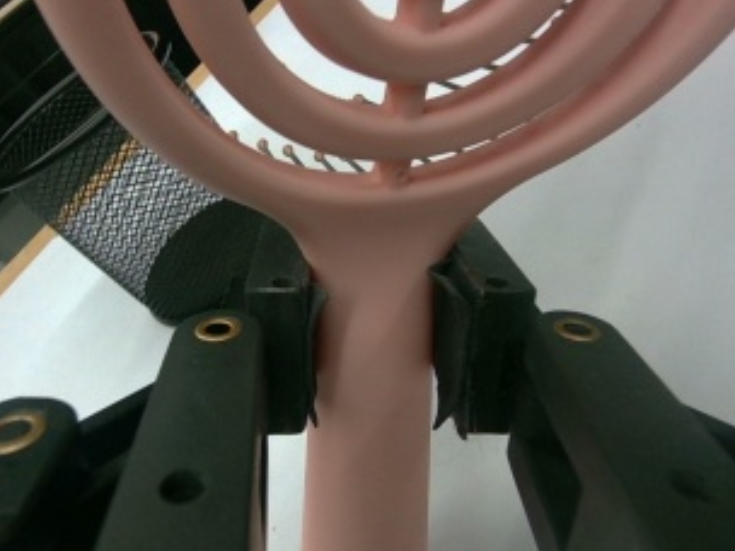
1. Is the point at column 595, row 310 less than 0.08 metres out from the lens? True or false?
False
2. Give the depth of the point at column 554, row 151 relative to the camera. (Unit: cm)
Approximately 8 centimetres.
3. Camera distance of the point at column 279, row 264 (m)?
0.09 metres, roughly.
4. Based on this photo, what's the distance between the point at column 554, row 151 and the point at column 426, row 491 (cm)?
Around 7 centimetres, point to point.
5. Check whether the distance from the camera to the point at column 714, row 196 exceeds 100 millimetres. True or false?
True
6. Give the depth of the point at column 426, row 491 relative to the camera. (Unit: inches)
I'd say 4 inches.
